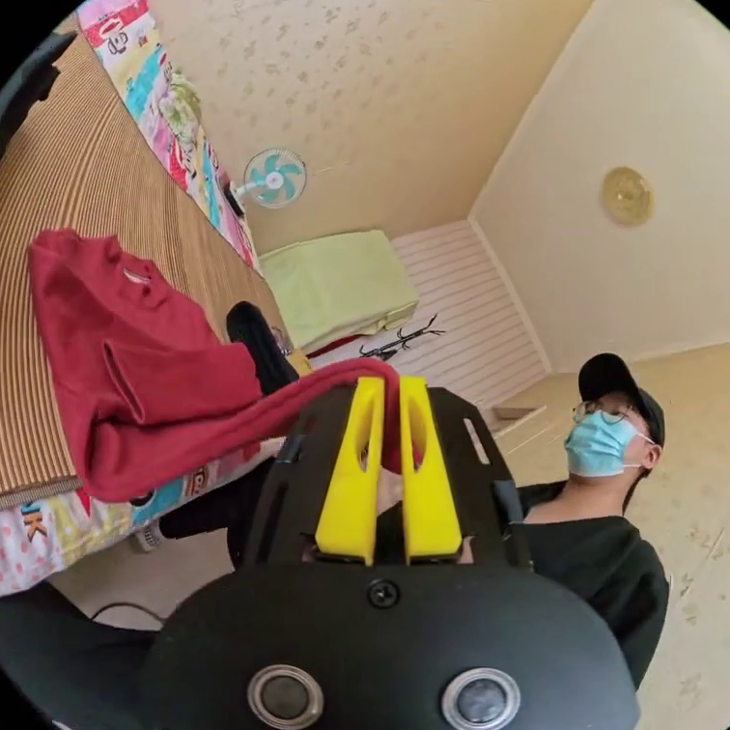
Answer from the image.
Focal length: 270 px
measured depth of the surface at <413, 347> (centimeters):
290.5
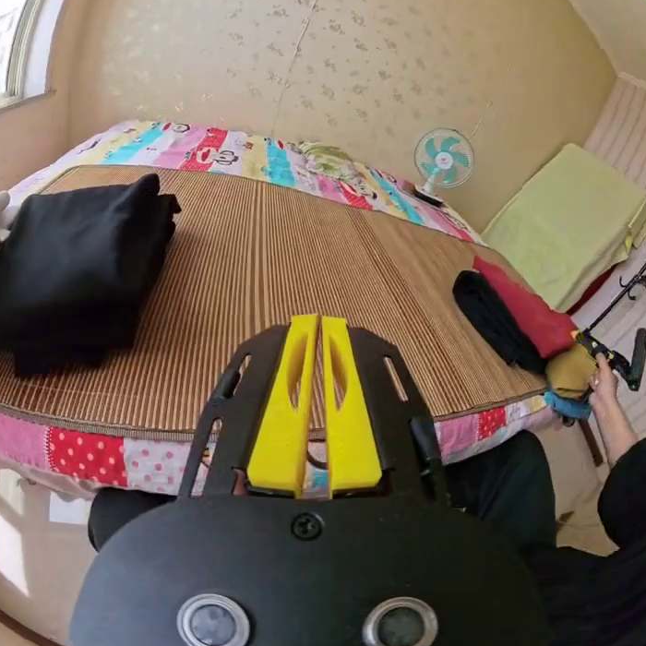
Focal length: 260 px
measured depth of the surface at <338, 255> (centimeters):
67.6
